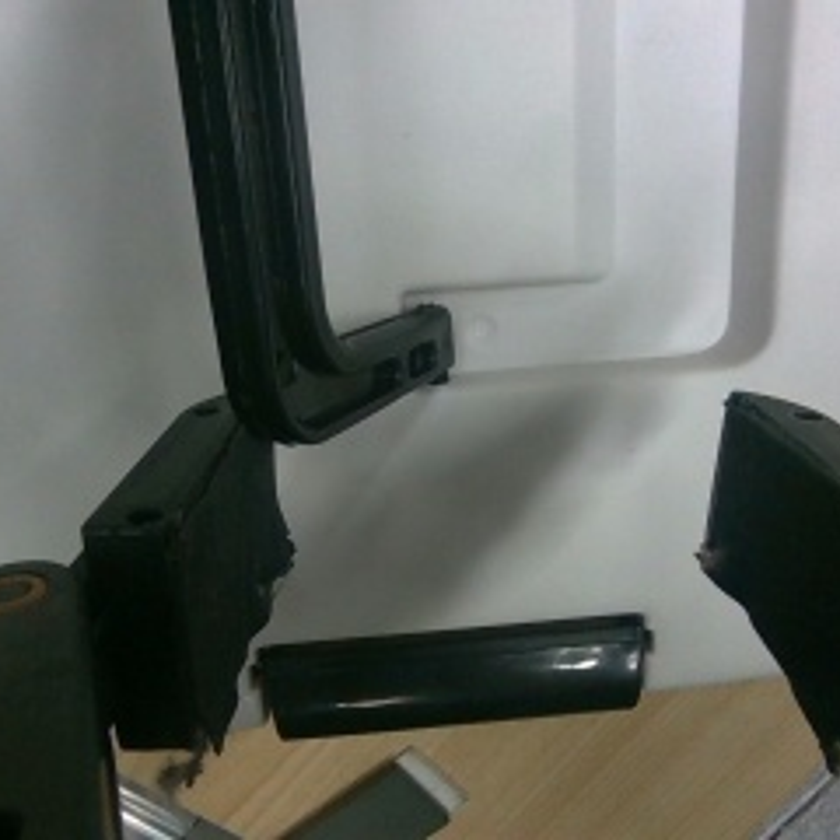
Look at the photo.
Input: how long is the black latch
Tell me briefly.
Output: 7.0 cm end to end.
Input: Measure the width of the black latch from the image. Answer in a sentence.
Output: It's about 1.7 cm across.
